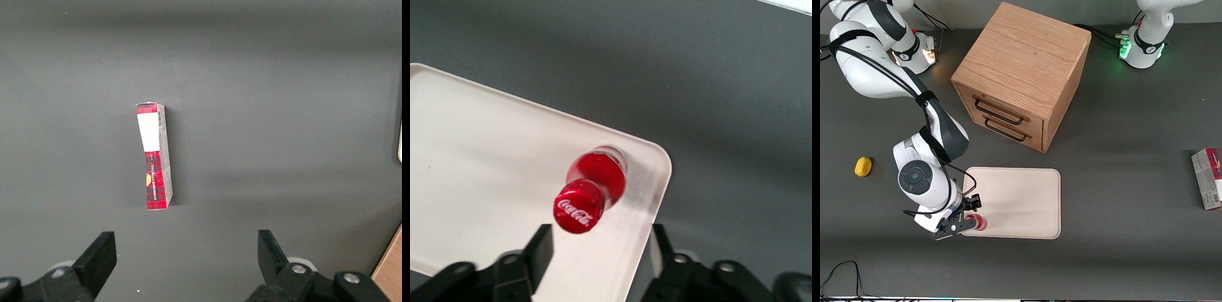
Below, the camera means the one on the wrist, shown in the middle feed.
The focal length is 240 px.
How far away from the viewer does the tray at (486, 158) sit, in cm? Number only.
32.2
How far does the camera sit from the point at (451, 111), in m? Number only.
0.320
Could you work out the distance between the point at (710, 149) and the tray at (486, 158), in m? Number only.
0.297
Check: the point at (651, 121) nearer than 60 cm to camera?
yes
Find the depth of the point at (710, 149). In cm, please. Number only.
31.4
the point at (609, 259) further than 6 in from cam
yes
